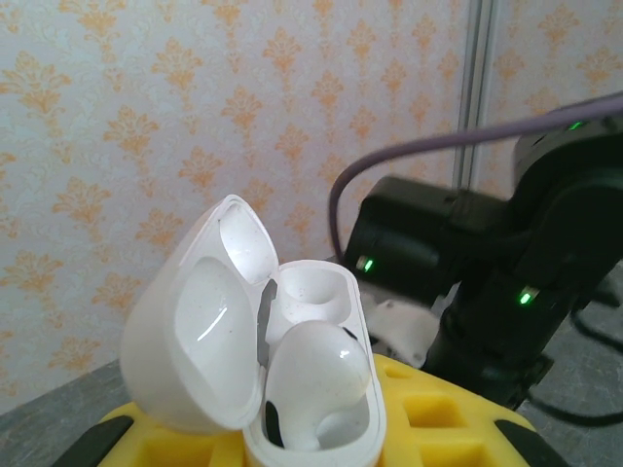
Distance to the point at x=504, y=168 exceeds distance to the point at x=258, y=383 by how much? around 27.7 in
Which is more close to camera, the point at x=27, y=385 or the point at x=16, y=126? the point at x=16, y=126
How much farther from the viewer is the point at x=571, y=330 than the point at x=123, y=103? around 2.8 in
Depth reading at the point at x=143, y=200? around 18.4 in
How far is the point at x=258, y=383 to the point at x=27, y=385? around 21.2 in
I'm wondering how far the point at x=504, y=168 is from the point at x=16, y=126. around 31.2 in
